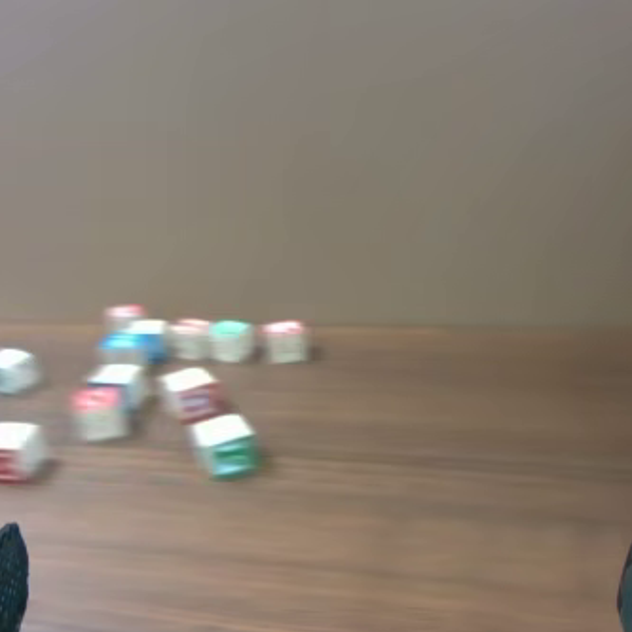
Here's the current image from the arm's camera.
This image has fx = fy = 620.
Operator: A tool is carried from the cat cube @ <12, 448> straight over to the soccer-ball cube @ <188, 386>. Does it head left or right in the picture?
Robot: right
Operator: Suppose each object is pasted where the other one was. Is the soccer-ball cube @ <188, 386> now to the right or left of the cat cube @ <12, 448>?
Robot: left
